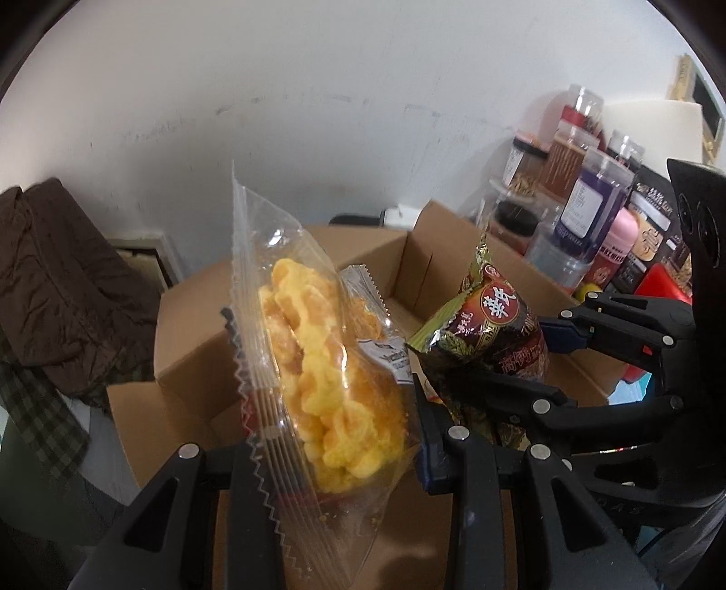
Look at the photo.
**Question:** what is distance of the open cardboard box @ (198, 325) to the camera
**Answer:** 0.171 m

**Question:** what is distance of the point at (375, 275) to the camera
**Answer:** 0.244 m

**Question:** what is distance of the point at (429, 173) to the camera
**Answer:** 0.388 m

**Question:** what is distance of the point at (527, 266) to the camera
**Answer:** 0.176 m

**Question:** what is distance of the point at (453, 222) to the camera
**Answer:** 0.206 m

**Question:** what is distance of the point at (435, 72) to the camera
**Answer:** 0.268 m

